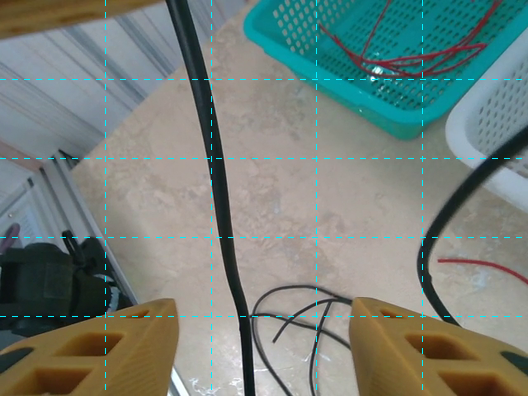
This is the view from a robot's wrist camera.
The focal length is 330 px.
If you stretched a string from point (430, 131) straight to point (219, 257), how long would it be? Around 0.293 metres.
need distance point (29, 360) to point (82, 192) Around 0.543 metres.
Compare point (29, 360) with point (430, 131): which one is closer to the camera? Point (29, 360).
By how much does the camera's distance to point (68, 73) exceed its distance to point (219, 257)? Around 0.123 metres.
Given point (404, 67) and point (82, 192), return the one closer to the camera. Point (404, 67).
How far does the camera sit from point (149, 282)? Around 0.430 metres.
